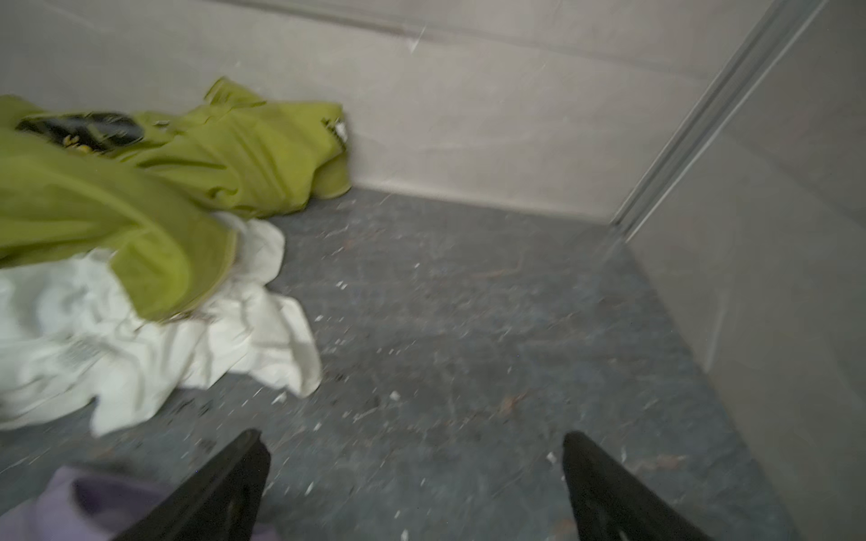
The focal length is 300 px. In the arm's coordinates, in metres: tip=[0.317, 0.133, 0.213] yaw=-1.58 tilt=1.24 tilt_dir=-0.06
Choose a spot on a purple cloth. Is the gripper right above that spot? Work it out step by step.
Purple cloth: pixel (88, 506)
Going straight down, the gripper lands at: (374, 530)
Error right in the picture: about -0.207 m
Error up in the picture: about 0.010 m
Picture right, in the arm's axes = (cos(yaw), sin(yaw)) = (cos(-1.58), sin(-1.58)) = (-0.009, -1.000)
Picture up, in the arm's axes = (-sin(yaw), cos(yaw)) = (1.000, -0.009)
Move = error right * picture right + error up * picture up = -0.207 * (-0.009, -1.000) + 0.010 * (1.000, -0.009) = (0.012, 0.207) m
Target = tip + move = (0.317, 0.133) + (0.012, 0.207) = (0.329, 0.340) m
Distance to move = sqrt(0.012^2 + 0.207^2) = 0.207 m
Lined up (within 0.02 m)? 0.207 >= 0.02, so no
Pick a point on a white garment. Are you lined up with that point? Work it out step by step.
White garment: pixel (79, 348)
Going straight down, the gripper lands at: (374, 530)
Error right in the picture: about -0.264 m
Error up in the picture: about 0.111 m
Picture right, in the arm's axes = (cos(yaw), sin(yaw)) = (cos(-1.58), sin(-1.58)) = (-0.009, -1.000)
Picture up, in the arm's axes = (-sin(yaw), cos(yaw)) = (1.000, -0.009)
Move = error right * picture right + error up * picture up = -0.264 * (-0.009, -1.000) + 0.111 * (1.000, -0.009) = (0.113, 0.263) m
Target = tip + move = (0.317, 0.133) + (0.113, 0.263) = (0.430, 0.396) m
Distance to move = sqrt(0.113^2 + 0.263^2) = 0.286 m
Lined up (within 0.02 m)? 0.286 >= 0.02, so no
